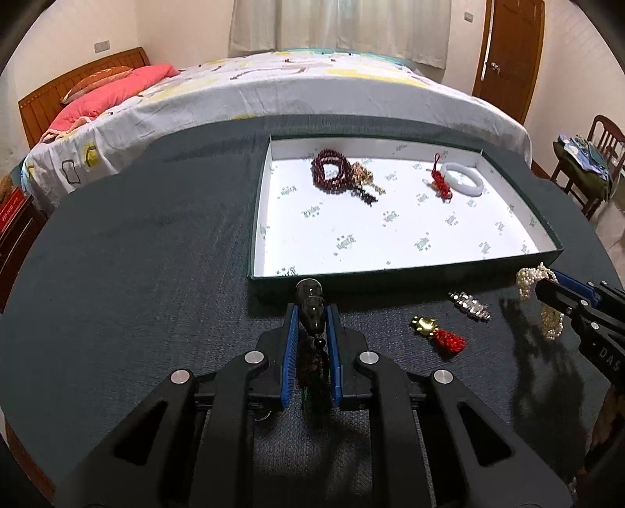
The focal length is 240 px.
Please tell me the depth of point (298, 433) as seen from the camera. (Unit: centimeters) 11 cm
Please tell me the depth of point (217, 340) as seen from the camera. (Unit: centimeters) 15 cm
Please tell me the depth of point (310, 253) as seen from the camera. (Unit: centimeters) 20 cm
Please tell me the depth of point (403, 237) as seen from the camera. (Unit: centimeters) 21 cm
